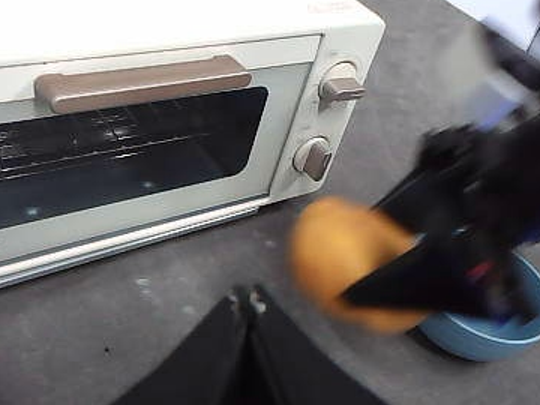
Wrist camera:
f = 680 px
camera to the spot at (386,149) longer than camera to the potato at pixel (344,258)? Yes
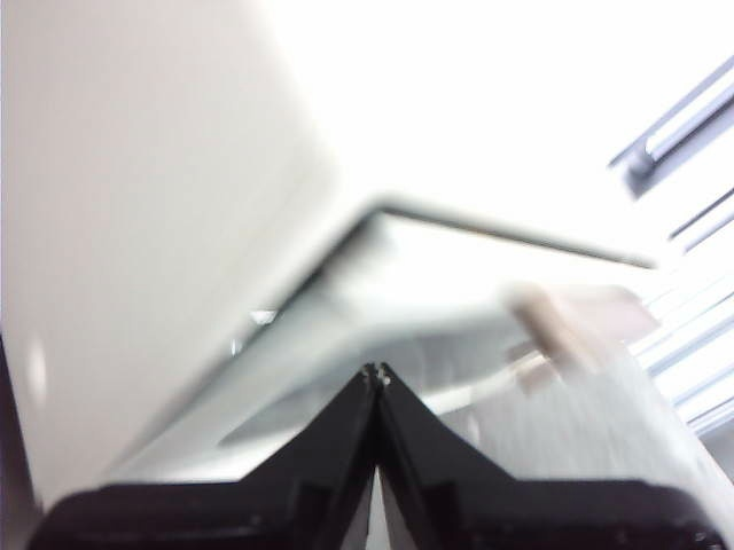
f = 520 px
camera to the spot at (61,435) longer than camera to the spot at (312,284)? Yes
